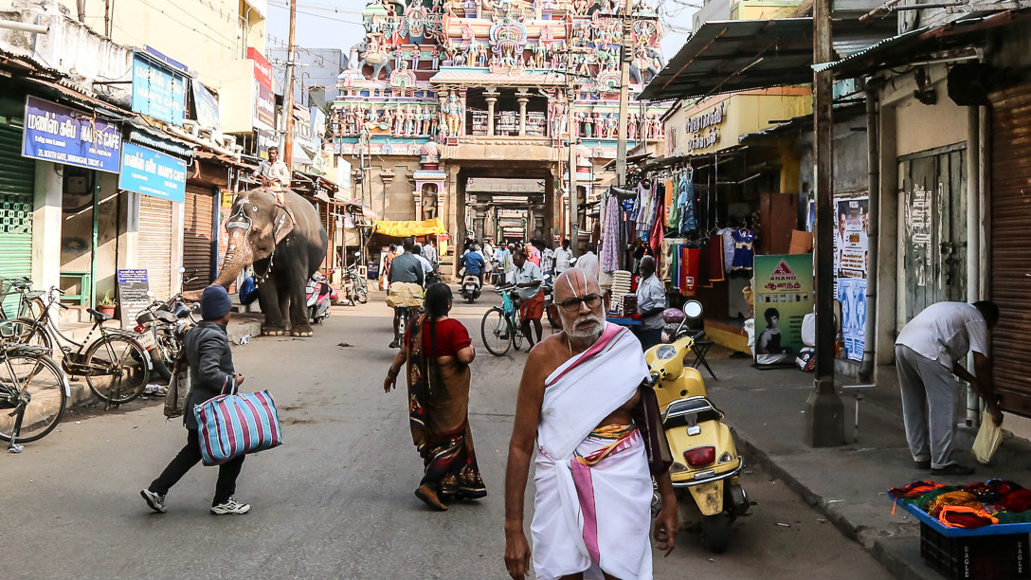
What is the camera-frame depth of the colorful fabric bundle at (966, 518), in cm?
484.0
